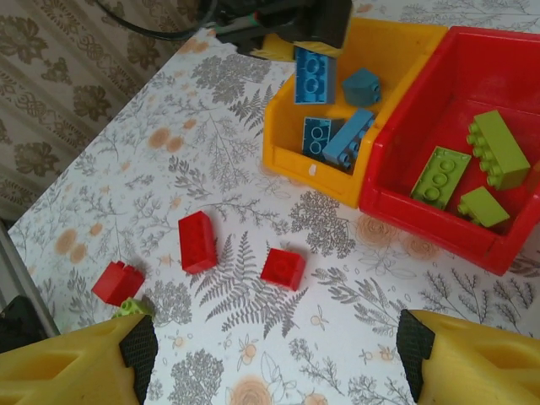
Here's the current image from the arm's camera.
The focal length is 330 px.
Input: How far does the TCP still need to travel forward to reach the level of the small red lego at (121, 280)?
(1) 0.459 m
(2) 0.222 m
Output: (2)
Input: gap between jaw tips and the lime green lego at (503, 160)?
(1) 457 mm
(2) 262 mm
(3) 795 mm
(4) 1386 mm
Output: (2)
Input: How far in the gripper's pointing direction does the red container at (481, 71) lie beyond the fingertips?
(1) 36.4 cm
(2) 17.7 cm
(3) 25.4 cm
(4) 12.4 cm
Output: (3)
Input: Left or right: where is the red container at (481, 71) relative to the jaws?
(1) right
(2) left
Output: (1)
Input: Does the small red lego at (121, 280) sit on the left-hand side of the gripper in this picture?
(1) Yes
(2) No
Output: (1)
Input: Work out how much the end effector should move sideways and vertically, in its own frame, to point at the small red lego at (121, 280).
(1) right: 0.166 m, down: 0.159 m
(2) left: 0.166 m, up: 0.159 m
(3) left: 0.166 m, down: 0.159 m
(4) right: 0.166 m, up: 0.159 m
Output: (3)
